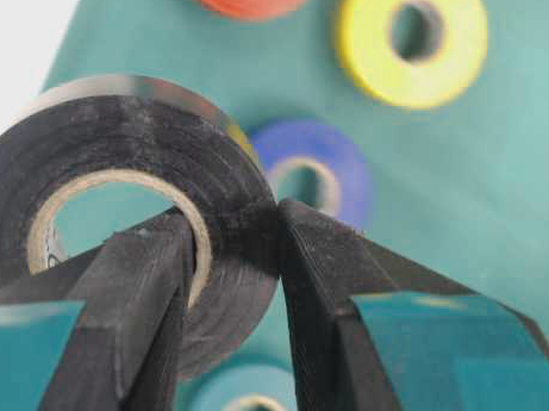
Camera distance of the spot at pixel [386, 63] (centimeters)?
38.8 centimeters
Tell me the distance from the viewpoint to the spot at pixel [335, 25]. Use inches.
15.6 inches
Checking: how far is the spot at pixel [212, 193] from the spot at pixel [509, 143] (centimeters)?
33.4 centimeters
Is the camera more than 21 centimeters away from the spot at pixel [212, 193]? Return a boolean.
false
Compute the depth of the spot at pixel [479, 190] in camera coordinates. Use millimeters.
434 millimeters
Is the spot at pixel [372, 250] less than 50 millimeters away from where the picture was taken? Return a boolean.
false
